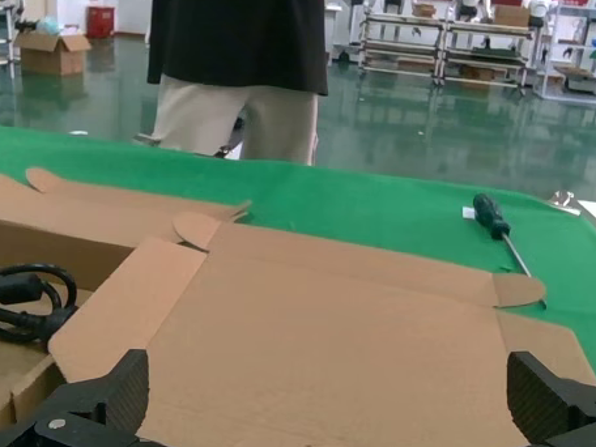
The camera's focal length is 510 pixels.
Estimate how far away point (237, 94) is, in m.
0.969
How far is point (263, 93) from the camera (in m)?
1.000
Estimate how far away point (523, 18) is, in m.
5.764
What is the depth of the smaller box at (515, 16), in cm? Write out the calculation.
Actual span: about 36.4 cm
Edges: (496, 15), (530, 18)
Span in pixels = sqrt((530 - 496)^2 + (18 - 15)^2) = 34 px
Distance from the camera = focal length * actual span / span in pixels = 510 * 36.4 / 34 = 546.0 cm
